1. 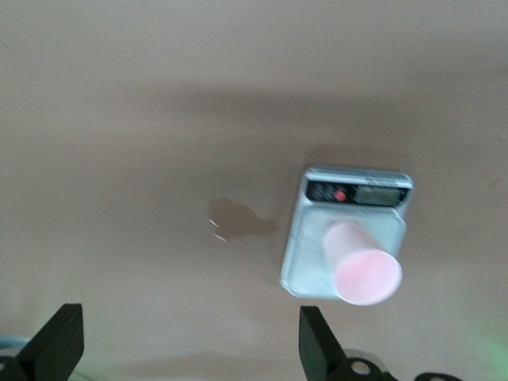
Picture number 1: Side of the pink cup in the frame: right.
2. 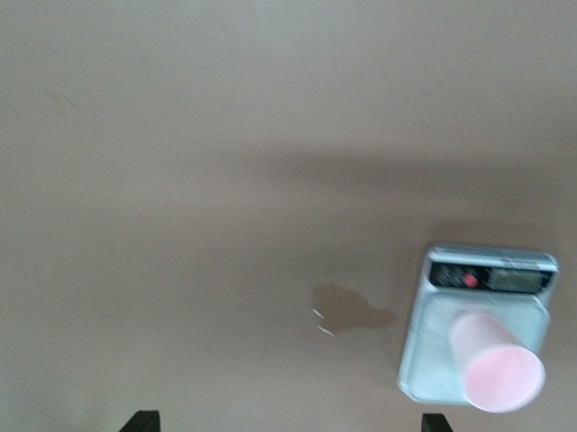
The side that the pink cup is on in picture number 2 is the right.
